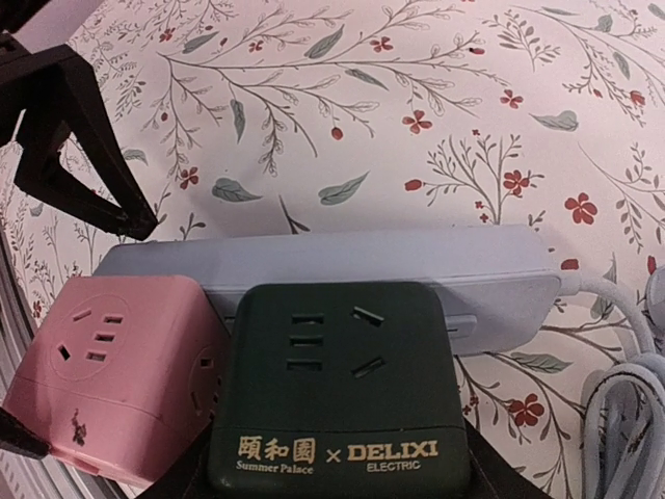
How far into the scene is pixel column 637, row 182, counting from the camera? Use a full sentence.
Measured from the camera, pixel column 637, row 182 is 13.4 cm away.
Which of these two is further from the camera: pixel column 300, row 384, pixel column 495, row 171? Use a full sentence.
Out of pixel column 300, row 384 and pixel column 495, row 171, the one further from the camera is pixel column 495, row 171.
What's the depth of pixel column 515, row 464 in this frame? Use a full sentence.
The photo places pixel column 515, row 464 at a depth of 12.0 cm.
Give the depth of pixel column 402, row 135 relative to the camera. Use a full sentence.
Pixel column 402, row 135 has a depth from the camera of 17.0 cm.
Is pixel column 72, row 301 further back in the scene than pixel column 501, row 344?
No.
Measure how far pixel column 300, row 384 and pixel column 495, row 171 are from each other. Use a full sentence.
The vector from pixel column 300, row 384 to pixel column 495, row 171 has a length of 13.4 cm.
